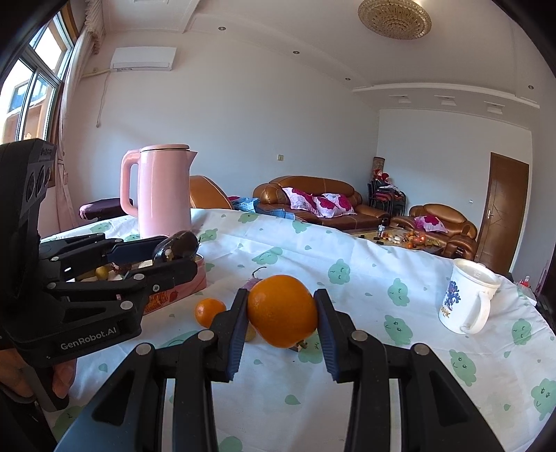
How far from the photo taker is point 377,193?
374.5 centimetres

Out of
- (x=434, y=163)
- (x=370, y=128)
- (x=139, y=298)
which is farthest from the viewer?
(x=370, y=128)

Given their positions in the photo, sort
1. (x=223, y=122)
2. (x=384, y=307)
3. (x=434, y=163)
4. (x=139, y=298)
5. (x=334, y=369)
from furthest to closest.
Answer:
(x=434, y=163) → (x=223, y=122) → (x=384, y=307) → (x=139, y=298) → (x=334, y=369)

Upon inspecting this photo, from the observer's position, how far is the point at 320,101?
303.2 cm

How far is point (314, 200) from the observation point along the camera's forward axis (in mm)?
2768

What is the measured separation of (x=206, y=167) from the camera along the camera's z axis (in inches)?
95.91

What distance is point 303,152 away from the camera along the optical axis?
3160 millimetres

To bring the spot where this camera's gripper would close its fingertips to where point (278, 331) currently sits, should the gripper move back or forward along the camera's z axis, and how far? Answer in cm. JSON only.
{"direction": "back", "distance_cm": 3.2}

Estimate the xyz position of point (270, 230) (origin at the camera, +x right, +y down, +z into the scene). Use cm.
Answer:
(-2.3, -2.1, 48.6)

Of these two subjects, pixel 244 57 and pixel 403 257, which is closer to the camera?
pixel 403 257

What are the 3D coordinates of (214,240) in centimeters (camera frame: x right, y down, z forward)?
(-15.7, 0.1, 49.3)

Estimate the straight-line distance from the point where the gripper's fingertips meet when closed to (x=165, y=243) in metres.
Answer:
0.093

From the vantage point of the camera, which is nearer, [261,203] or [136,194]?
[136,194]

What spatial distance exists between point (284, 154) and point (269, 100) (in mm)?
864

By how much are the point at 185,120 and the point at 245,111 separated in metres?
0.809

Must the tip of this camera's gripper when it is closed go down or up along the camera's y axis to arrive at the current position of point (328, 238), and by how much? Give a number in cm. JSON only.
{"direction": "up", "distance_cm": 3.9}

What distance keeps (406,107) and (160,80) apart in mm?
4512

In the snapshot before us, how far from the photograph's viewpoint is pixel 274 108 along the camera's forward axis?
2658mm

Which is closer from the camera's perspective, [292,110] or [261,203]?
[261,203]

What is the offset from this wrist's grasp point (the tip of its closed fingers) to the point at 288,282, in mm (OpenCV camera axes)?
(3, -14, -20)

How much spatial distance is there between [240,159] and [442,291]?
2.745m

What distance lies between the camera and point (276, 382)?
0.168m

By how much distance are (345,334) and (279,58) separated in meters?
3.614

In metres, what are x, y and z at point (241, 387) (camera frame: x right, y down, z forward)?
(-0.036, 0.134, 0.158)

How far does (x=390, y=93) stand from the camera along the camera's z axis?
9.718ft

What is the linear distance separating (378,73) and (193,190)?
349.2 centimetres

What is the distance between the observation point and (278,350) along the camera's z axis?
21.0cm
